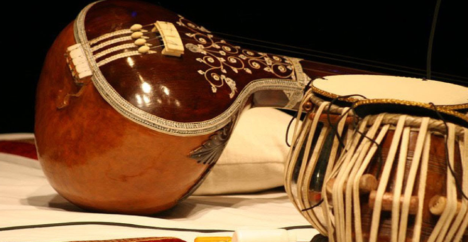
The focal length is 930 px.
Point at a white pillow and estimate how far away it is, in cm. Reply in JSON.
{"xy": [251, 154], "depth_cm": 169.6}
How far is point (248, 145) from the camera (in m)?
1.71
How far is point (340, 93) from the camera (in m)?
1.17
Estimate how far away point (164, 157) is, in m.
1.46
